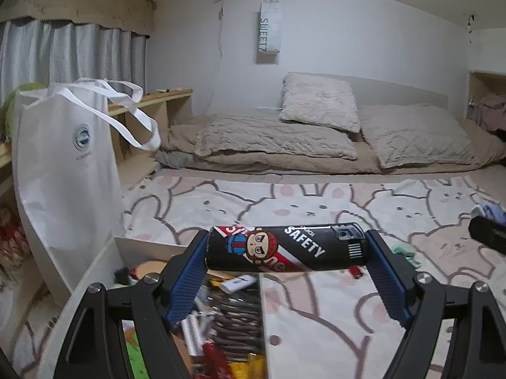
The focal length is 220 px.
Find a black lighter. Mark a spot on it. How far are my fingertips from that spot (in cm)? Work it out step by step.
Where the fingertips would meet: at (285, 232), depth ≈ 13.1 cm
Black lighter: at (288, 246), depth ≈ 10.2 cm
Ahead = object depth - fingertip depth = 10.2 - 13.1 = -2.9 cm
Right of the fingertips ≈ 0.2 cm
Down from the fingertips ≈ 0.0 cm
Total distance = √(ahead² + right² + down²) = √((-2.9)² + 0.2² + 0.0²) = 2.9 cm
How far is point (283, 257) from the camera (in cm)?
9.9
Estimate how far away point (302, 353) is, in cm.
25.3
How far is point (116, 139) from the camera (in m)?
0.817
